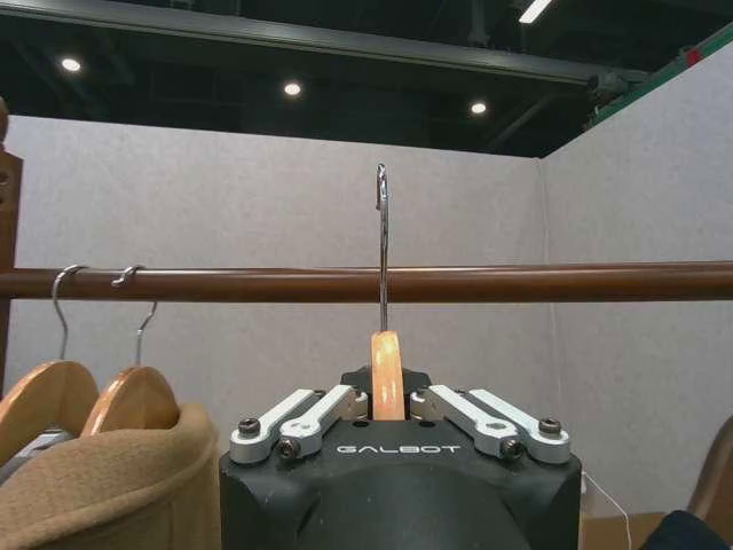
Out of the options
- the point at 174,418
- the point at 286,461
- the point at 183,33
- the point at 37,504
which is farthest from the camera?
the point at 183,33

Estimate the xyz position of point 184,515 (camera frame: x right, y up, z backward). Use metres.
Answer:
(-0.117, -0.157, -0.253)

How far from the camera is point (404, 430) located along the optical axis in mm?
135

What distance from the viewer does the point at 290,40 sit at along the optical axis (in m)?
2.967

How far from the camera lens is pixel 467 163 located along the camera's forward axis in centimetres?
180.0

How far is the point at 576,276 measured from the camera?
0.823 feet

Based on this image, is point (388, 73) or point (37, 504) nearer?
point (37, 504)

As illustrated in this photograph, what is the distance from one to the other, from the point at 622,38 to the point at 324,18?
110.38 inches

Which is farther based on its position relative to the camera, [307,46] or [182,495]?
[307,46]

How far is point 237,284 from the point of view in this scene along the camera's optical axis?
290 millimetres

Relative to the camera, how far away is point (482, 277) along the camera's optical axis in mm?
265

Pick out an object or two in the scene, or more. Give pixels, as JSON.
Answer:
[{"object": "light wooden hanger", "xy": [388, 369]}]

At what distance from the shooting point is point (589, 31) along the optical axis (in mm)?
3622

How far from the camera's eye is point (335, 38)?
298.1cm

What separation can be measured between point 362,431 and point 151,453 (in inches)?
6.91

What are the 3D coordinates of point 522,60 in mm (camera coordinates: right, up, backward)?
(1302, 1767, -3214)

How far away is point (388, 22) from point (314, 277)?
4.057 meters

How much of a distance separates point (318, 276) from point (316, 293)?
0.041 feet
